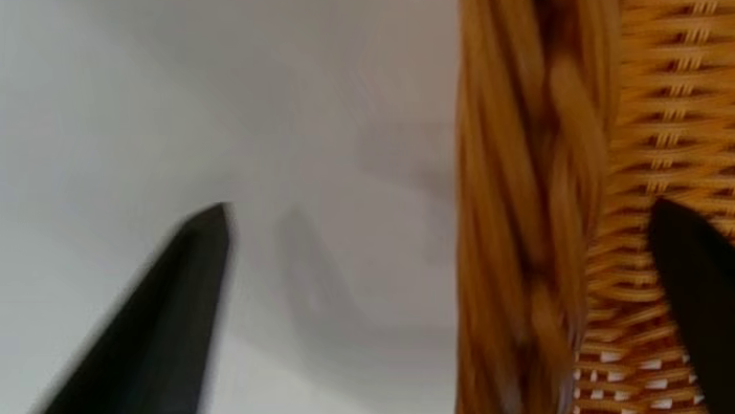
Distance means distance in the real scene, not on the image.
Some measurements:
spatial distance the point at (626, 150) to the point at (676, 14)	0.033 m
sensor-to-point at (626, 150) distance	0.165 m
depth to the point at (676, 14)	0.152 m
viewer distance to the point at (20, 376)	0.176 m
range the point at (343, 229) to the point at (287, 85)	0.039 m
